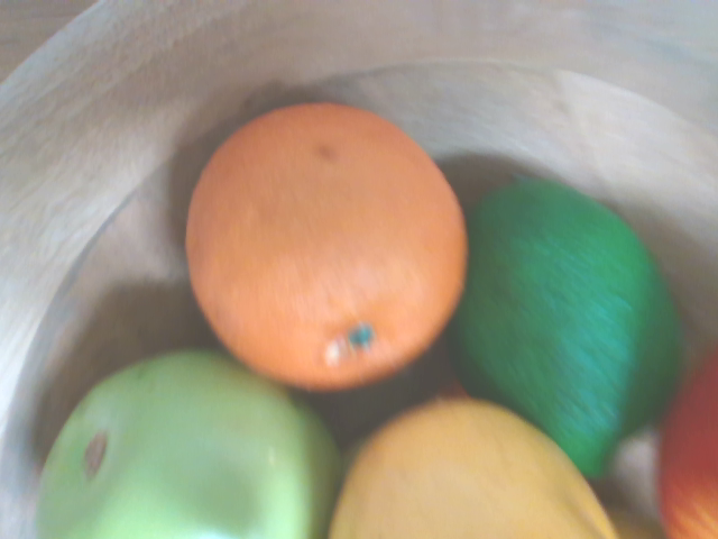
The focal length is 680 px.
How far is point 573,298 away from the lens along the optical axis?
147mm

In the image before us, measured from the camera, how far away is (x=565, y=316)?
0.146 m

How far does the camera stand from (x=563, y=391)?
14.6 centimetres

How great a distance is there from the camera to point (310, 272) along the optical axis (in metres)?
0.134

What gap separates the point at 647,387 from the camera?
15.0 cm

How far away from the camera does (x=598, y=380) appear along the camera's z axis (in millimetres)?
146

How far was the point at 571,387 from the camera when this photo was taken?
14.6 cm
